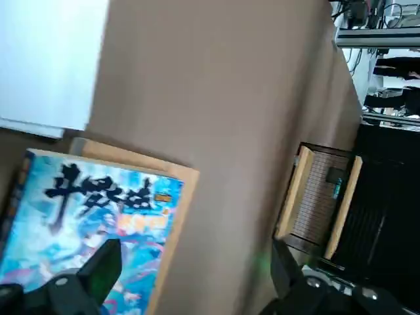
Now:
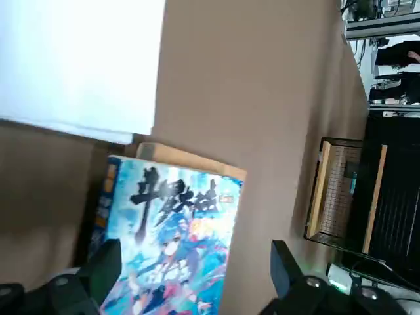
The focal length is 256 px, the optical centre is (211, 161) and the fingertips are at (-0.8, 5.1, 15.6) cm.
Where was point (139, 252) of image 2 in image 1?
[54, 242]
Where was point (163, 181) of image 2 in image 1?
[85, 177]
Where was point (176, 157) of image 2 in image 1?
[111, 154]
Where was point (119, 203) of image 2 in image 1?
[30, 195]
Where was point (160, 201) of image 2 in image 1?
[81, 196]
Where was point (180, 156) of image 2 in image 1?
[115, 153]
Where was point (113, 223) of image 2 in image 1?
[23, 214]
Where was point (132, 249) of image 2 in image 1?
[45, 239]
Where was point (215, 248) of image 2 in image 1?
[147, 243]
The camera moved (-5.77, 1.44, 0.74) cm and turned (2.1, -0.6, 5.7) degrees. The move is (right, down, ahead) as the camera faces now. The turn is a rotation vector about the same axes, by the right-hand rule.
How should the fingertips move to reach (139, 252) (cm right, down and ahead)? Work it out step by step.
In image 1: (54, 242)
Lens distortion: small
With the camera's turn undone = (54, 242) rotated by (-2.1, 0.6, -5.7) degrees = (65, 267)
Shift in x = 65 - 139 = -74 px
Pixels from centre = 65 - 211 = -146 px
Depth = (focal length * move right - pixels from centre * move ahead) / shift = (256 * (-5.77) - (-146) * 0.74) / (-74) = (-1477.12 - (-108.04)) / (-74) = -1369.08 / (-74) = 18.5 cm
Right of the camera = (x - centre x) * depth / focal length = (139 - 211) * 18.5 / 256 = -5.2 cm
Down from the camera = (y - centre y) * depth / focal length = (252 - 161) * 18.5 / 256 = 6.6 cm
From the fingertips = (right, down, depth) - fingertips = (-5.2, 6.6, 18.5) - (-0.8, 5.1, 15.6) = (-4.4, 1.5, 2.9) cm
Between the fingers? no
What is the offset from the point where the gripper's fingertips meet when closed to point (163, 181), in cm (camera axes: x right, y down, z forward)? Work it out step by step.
In image 1: (85, 177)
Lens distortion: small
With the camera's turn undone = (85, 177) rotated by (-2.1, 0.6, -5.7) degrees = (91, 199)
Shift in x = 91 - 163 = -72 px
Pixels from centre = 91 - 211 = -120 px
Depth = (focal length * move right - pixels from centre * move ahead) / shift = (256 * (-5.77) - (-120) * 0.74) / (-72) = (-1477.12 - (-88.8)) / (-72) = -1388.32 / (-72) = 19.3 cm
Right of the camera = (x - centre x) * depth / focal length = (163 - 211) * 19.3 / 256 = -3.6 cm
Down from the camera = (y - centre y) * depth / focal length = (181 - 161) * 19.3 / 256 = 1.5 cm
From the fingertips = (right, down, depth) - fingertips = (-3.6, 1.5, 19.3) - (-0.8, 5.1, 15.6) = (-2.8, -3.6, 3.7) cm
Between the fingers? no
